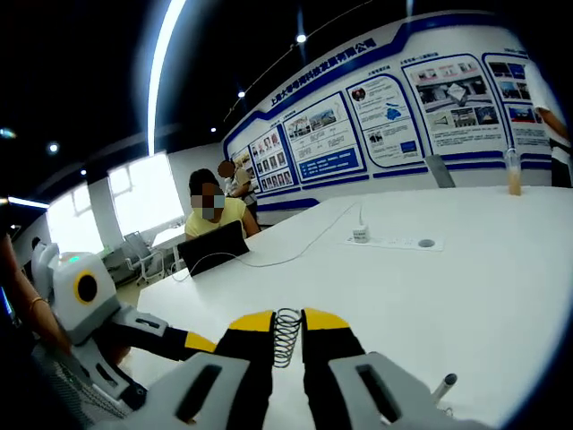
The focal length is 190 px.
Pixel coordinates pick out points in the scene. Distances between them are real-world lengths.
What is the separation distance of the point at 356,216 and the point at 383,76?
189.0cm

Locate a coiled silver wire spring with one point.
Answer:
(285, 337)

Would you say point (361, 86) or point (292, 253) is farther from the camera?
point (361, 86)

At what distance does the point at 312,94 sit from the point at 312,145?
2.531 feet

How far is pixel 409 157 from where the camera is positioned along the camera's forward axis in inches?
65.09

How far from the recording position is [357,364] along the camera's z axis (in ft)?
0.162

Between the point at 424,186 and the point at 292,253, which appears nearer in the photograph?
the point at 292,253

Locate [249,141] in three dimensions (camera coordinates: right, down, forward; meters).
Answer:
(-0.845, -1.692, 3.648)

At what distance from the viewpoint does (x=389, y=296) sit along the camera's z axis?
24.5 centimetres

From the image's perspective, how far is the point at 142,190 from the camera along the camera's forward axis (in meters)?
3.486

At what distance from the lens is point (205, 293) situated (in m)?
0.419

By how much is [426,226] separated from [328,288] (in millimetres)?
334

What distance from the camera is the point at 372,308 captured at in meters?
0.237

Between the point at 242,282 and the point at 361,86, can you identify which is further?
the point at 361,86

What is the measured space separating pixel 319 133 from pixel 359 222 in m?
2.183

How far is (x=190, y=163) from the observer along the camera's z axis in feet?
13.820

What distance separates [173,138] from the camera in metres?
3.776

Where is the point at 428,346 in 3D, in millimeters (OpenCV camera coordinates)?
(158, 142, 133)
